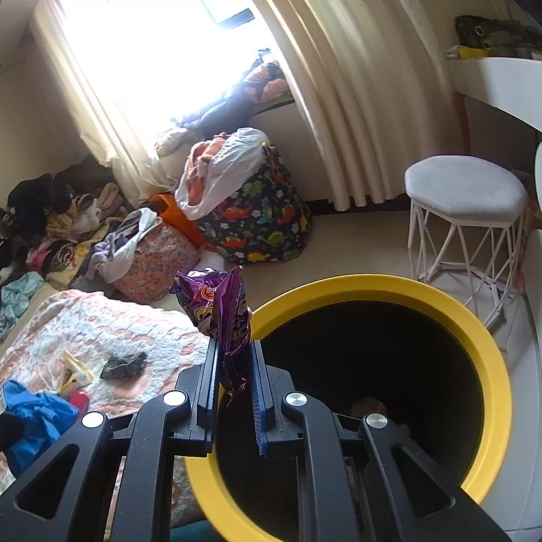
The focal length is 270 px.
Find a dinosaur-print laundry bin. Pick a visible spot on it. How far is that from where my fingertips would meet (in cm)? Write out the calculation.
Where the fingertips would meet: pixel (236, 355), depth ≈ 12.9 cm
Dinosaur-print laundry bin: pixel (263, 222), depth ≈ 109.8 cm
Ahead = object depth − fingertip depth = 109.8 − 12.9 = 96.9 cm
Right of the fingertips ≈ 12.2 cm
Down from the fingertips ≈ -29.3 cm
Distance = √(ahead² + right² + down²) = √(96.9² + 12.2² + (-29.3)²) = 102.0 cm
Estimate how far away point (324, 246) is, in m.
1.18
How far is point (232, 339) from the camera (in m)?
0.11
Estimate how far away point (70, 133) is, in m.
1.84
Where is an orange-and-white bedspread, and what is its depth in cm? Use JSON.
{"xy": [91, 325], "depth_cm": 46.8}
